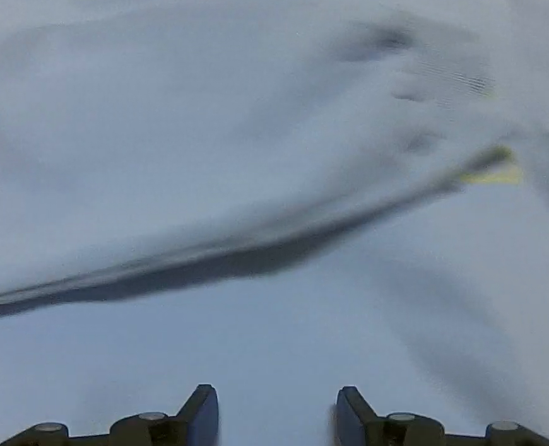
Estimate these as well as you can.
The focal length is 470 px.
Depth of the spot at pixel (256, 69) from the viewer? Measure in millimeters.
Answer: 234mm.
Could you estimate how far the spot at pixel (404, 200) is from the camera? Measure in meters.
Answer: Roughly 0.216m.
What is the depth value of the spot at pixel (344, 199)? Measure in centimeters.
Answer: Looks like 20.7cm.
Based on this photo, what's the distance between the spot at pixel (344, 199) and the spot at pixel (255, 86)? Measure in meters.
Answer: About 0.075m apart.
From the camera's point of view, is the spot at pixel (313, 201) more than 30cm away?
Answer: no
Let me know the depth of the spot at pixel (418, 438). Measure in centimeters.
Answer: Somewhere near 8.7cm.
